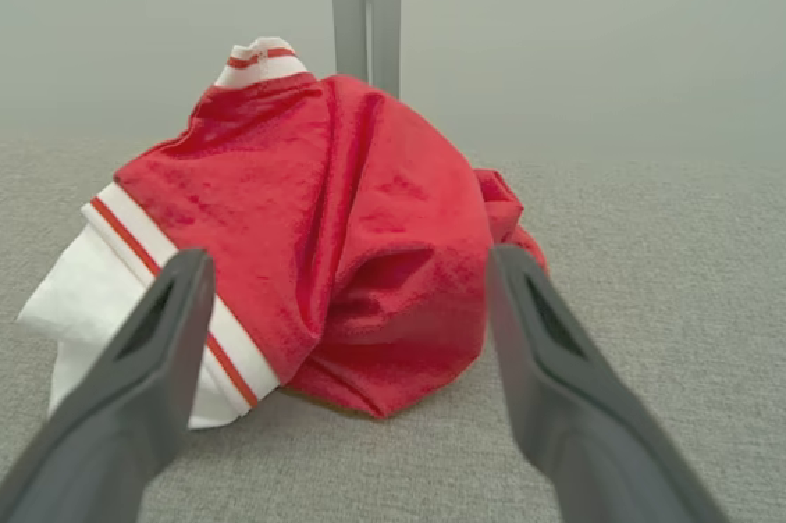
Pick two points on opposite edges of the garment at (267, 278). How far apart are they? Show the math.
Physical size ≈ 14.5 cm
Edge pixels: (113, 180), (438, 387)
Size in the image = √((438 − 113)² + (387 − 180)²) = 385 px
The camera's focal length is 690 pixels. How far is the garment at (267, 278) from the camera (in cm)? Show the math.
Depth = focal length × physical size ÷ size in the image = 690 × 14.5 ÷ 385 = 26.0 cm
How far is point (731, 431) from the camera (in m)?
0.253
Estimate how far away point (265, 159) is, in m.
0.260
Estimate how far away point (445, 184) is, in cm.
25.8
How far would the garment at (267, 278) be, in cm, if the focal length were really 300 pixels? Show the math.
Depth = focal length × physical size ÷ size in the image = 300 × 14.5 ÷ 385 = 11.3 cm
